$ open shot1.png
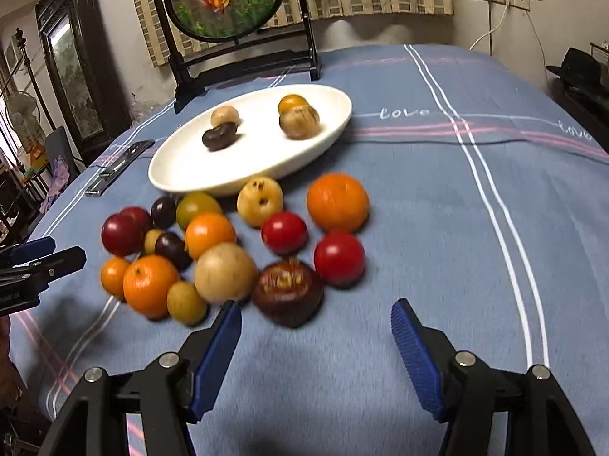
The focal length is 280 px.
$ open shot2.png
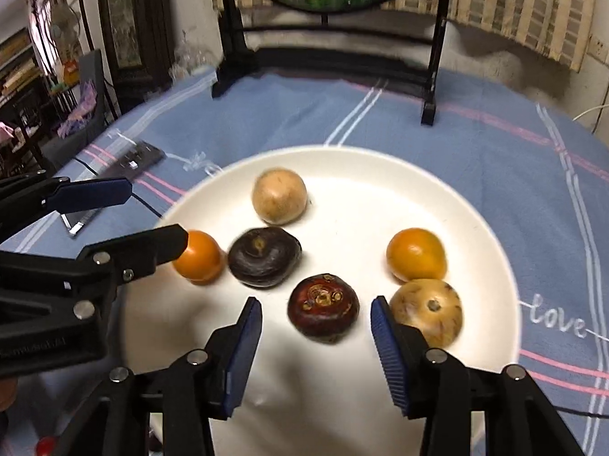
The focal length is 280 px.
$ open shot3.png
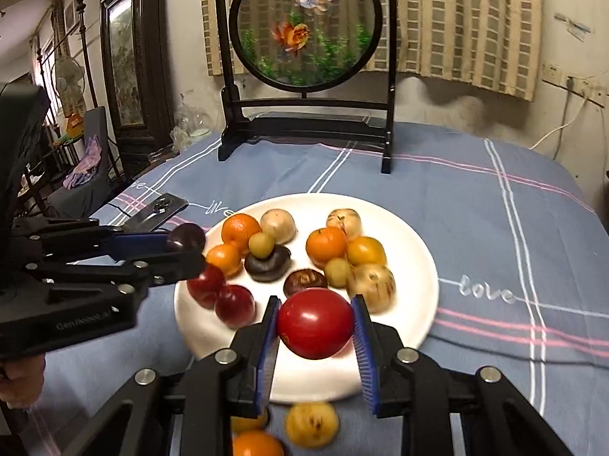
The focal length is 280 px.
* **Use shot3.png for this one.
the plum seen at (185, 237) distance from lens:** 16 centimeters
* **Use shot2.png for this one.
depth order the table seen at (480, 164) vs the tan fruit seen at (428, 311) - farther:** the table
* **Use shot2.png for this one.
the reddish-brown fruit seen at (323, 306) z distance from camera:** 15 centimeters
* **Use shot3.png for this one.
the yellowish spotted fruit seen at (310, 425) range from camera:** 15 centimeters
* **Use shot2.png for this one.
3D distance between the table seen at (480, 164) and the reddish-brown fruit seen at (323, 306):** 24 centimeters
